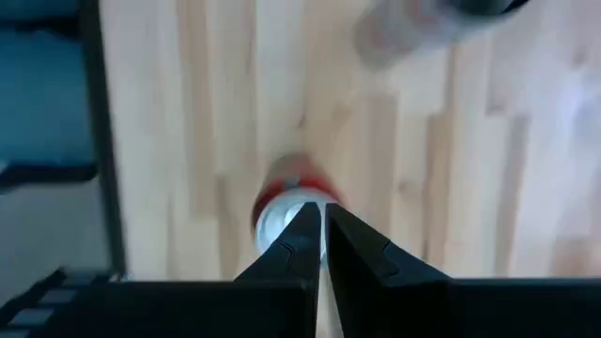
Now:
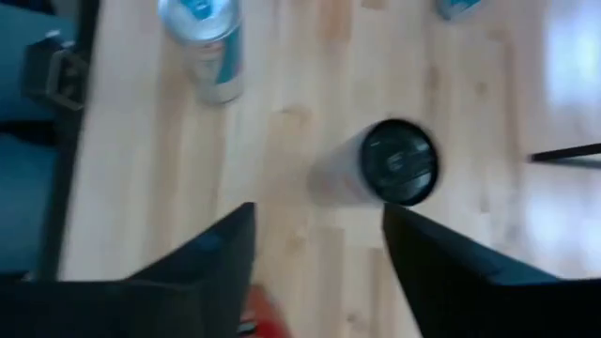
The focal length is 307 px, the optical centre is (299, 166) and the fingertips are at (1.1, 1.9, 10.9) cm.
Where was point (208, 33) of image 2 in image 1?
out of view
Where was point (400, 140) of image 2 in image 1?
out of view
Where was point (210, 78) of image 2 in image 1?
out of view
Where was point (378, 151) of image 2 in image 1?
out of view
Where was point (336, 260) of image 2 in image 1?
[388, 128]
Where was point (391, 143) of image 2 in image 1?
out of view
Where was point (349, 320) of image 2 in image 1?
[401, 189]
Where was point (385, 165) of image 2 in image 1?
out of view
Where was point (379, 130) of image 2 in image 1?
out of view
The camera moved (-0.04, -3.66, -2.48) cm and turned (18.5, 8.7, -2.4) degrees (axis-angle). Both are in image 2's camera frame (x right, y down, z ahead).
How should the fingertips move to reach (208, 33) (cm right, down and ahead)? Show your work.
In image 1: out of view, so can't triangulate
Depth by eye: about 19.8 cm
Right of the camera = (x - centre x) * depth / focal length = (208 - 299) * 19.8 / 307 = -5.9 cm
Down from the camera = (y - centre y) * depth / focal length = (33 - 166) * 19.8 / 307 = -8.6 cm
From the fingertips = (right, down, depth) - fingertips = (-5.9, -8.6, 19.8) - (1.1, 1.9, 10.9) = (-7.0, -10.5, 8.9) cm
Between the fingers? no
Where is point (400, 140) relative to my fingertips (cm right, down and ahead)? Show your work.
In image 1: out of view, so can't triangulate
Depth by eye: about 18.6 cm
Right of the camera = (x - centre x) * depth / focal length = (400 - 299) * 18.6 / 307 = 6.1 cm
Down from the camera = (y - centre y) * depth / focal length = (140 - 166) * 18.6 / 307 = -1.6 cm
From the fingertips = (right, down, depth) - fingertips = (6.1, -1.6, 18.6) - (1.1, 1.9, 10.9) = (5.0, -3.5, 7.7) cm
Between the fingers? no
